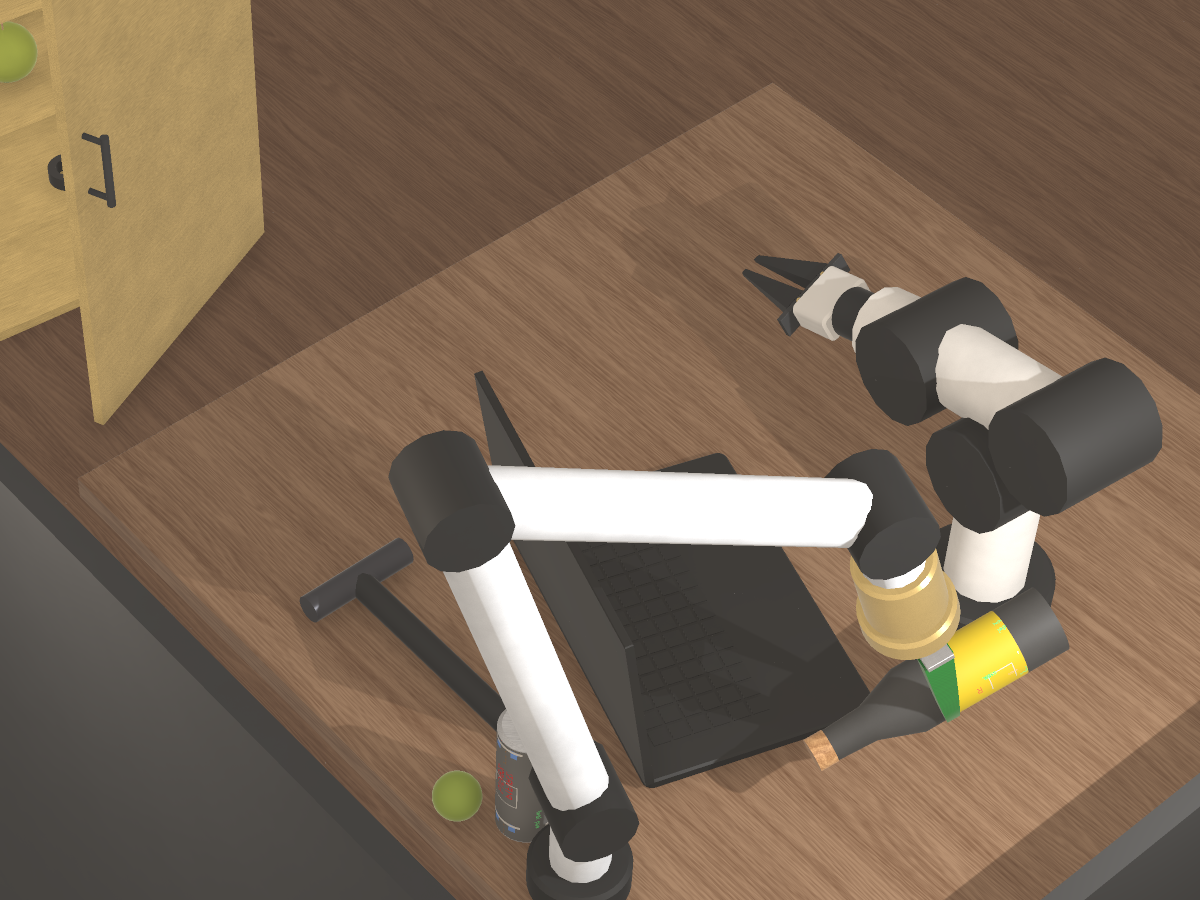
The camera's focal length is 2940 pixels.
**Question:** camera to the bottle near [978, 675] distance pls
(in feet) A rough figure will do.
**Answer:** 8 feet

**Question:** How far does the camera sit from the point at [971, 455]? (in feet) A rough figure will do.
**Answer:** 8 feet

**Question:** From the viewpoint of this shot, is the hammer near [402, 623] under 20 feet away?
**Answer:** Yep

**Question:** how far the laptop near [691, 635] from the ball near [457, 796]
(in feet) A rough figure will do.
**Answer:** 1 foot

